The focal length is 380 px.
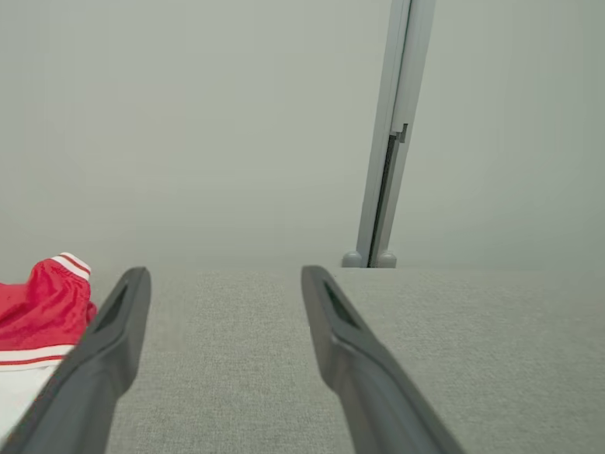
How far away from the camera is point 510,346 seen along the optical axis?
0.366 m

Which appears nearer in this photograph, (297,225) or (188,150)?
(188,150)

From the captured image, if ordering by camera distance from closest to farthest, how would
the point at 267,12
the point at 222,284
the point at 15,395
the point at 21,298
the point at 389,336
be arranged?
the point at 15,395 < the point at 21,298 < the point at 389,336 < the point at 222,284 < the point at 267,12

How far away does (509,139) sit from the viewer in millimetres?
796

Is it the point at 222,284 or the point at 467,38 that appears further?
the point at 467,38

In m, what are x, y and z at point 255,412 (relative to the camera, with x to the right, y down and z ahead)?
(-0.033, 0.134, 0.267)

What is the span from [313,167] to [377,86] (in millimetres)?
180

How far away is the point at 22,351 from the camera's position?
10.49 inches

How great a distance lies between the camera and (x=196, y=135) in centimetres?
72.0

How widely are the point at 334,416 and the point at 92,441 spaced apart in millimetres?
240

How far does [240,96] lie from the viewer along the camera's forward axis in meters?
0.706

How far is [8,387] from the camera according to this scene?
9.44 inches

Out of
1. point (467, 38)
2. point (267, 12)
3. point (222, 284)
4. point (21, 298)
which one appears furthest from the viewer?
point (467, 38)

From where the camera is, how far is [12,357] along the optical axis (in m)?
0.260

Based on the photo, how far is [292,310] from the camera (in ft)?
1.296

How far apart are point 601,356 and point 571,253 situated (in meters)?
0.629

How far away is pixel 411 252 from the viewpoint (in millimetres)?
872

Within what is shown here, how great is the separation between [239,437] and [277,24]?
64.7cm

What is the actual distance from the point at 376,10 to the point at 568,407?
63.2 centimetres

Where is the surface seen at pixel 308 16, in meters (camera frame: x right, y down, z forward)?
(0.009, -0.355, 0.675)

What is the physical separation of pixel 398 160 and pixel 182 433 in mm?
664

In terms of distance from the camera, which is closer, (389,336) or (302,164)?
(389,336)

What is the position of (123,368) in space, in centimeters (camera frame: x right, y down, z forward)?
(-3.7, 3.0, 7.4)
